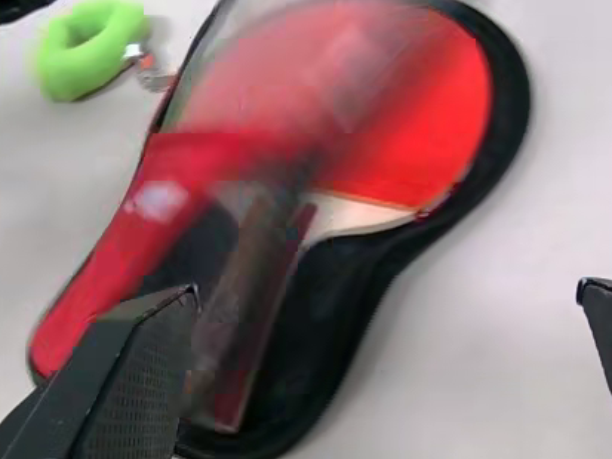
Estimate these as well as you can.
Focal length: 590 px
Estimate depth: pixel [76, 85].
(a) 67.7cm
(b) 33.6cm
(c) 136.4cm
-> (b)
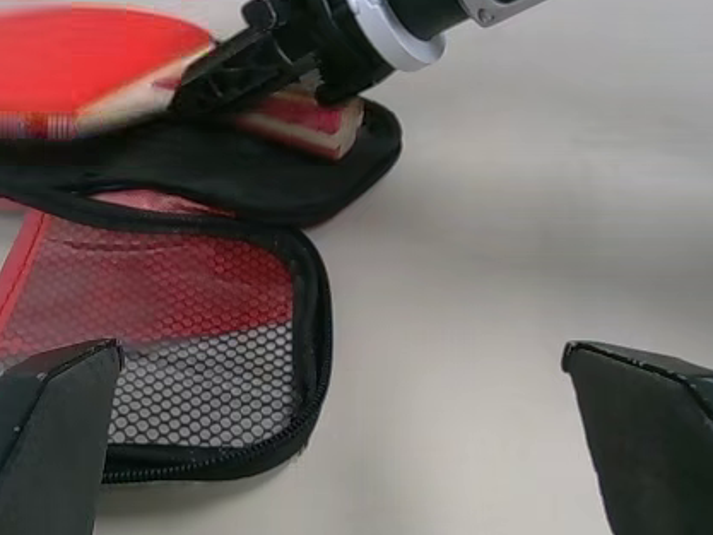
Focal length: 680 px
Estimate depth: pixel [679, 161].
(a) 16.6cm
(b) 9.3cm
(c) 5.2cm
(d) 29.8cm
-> (d)
